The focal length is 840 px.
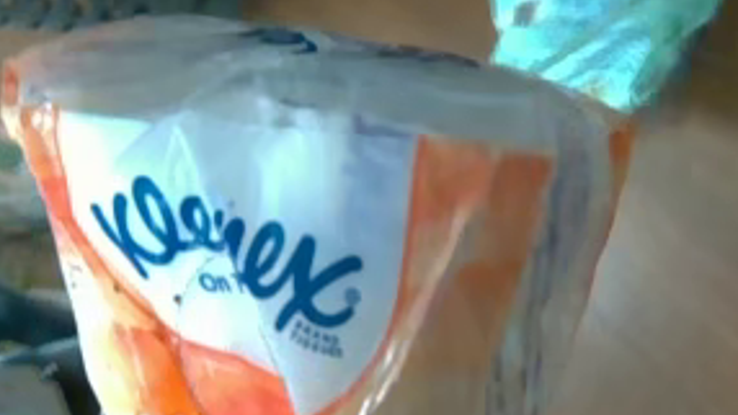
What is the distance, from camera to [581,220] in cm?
7.8

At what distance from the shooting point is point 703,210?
32.8 cm

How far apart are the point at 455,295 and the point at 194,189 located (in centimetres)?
2.4

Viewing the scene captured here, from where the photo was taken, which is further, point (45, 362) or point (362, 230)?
point (45, 362)

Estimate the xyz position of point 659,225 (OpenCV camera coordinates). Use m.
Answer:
(0.118, 0.008, 0.342)

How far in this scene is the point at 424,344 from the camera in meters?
0.069

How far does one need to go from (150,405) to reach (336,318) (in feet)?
0.107

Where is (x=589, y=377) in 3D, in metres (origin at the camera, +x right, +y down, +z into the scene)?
(0.096, 0.075, 0.362)

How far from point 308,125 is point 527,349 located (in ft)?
0.098

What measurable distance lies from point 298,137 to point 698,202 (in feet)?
0.965

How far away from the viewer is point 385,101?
7.0 centimetres

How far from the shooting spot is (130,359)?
8.9 centimetres

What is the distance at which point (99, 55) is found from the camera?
0.087 m

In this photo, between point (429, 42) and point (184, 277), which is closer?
point (184, 277)

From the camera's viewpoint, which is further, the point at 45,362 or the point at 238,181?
the point at 45,362

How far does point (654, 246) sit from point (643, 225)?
1.0cm

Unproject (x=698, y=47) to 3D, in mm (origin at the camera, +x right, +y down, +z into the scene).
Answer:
(129, -62, 336)

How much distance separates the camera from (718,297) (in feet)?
1.044

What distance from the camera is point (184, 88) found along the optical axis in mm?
76

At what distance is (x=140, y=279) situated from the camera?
0.267 ft

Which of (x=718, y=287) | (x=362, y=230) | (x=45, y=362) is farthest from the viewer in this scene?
(x=45, y=362)

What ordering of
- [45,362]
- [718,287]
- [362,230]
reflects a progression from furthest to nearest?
[45,362] → [718,287] → [362,230]
